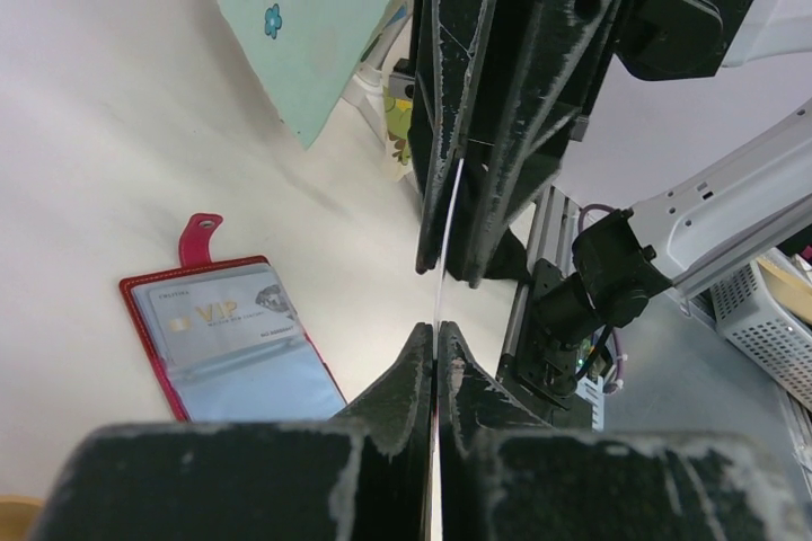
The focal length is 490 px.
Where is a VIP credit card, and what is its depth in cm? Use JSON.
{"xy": [224, 315], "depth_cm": 33.1}
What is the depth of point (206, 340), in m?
0.313
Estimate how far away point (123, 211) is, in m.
0.343
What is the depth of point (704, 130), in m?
0.671
